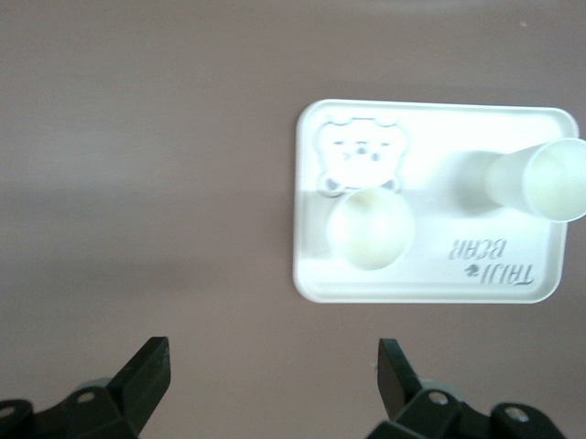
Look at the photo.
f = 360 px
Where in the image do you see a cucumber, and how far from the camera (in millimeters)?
I can't find the cucumber in this picture.

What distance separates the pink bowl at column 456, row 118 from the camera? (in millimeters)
I don't see any pink bowl in this image.

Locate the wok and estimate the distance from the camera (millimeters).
I can't see the wok here.

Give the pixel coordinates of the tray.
column 426, row 274

